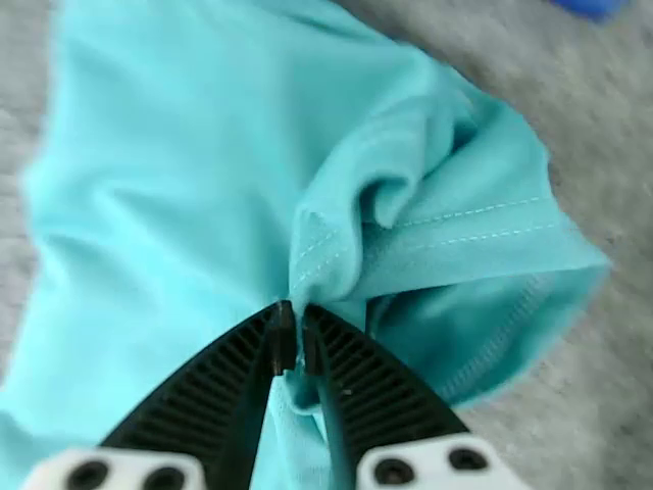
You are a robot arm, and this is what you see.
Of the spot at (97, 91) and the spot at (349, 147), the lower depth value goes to the spot at (349, 147).
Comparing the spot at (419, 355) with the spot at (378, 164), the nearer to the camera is the spot at (378, 164).
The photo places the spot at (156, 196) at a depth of 16 cm.
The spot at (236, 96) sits 15 cm from the camera.
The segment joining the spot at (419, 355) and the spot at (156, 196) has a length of 10 cm.
